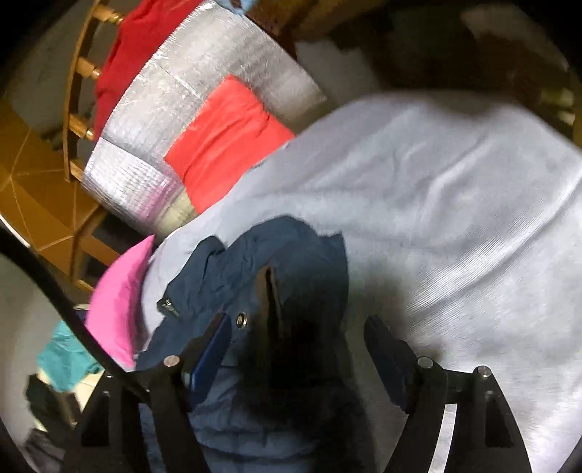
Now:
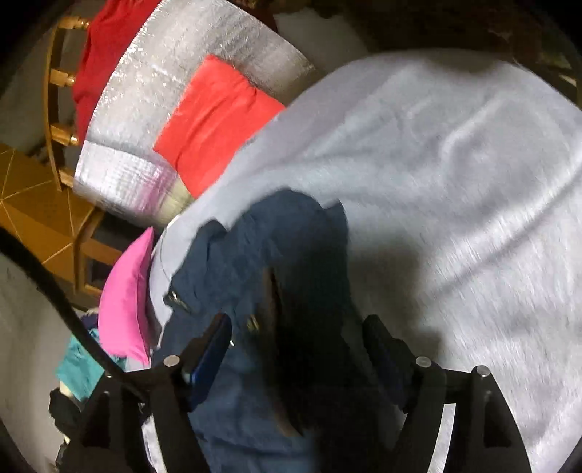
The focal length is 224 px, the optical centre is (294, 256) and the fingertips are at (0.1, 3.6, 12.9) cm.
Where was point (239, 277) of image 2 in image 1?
[234, 290]
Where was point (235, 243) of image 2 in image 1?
[232, 260]
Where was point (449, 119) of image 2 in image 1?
[441, 160]
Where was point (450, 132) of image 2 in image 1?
[440, 173]
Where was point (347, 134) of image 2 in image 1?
[347, 169]
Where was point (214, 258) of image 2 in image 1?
[211, 272]
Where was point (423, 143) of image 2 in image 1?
[415, 183]
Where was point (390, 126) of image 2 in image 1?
[386, 165]
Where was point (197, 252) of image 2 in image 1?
[195, 264]
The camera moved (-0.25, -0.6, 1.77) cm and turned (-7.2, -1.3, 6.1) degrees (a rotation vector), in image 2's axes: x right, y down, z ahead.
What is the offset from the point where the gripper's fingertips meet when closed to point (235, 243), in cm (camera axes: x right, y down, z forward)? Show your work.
Match in image 1: (232, 260)
Lens distortion: small
Corrected for the turn = (232, 260) rotated by (7.2, 1.3, -6.1) degrees = (236, 238)
Disparity in y = 238 − 243 = -5 px, too small to triangulate
Depth ≈ 25.2 cm
Right of the camera ≈ -6.9 cm
Down from the camera ≈ -1.4 cm
From the fingertips = (right, down, depth) − fingertips = (-6.9, -1.4, 25.2) − (0.1, 3.6, 12.9) = (-7.0, -5.0, 12.3) cm
If I closed now, would that point be between the fingertips? no
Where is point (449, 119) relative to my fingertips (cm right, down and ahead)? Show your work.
Match in image 1: (441, 160)
Lens distortion: too large to triangulate
Depth ≈ 13.8 cm
Right of the camera ≈ 14.1 cm
Down from the camera ≈ -12.4 cm
From the fingertips = (right, down, depth) − fingertips = (14.1, -12.4, 13.8) − (0.1, 3.6, 12.9) = (14.0, -16.0, 0.9) cm
If I closed now, would that point be between the fingertips? no
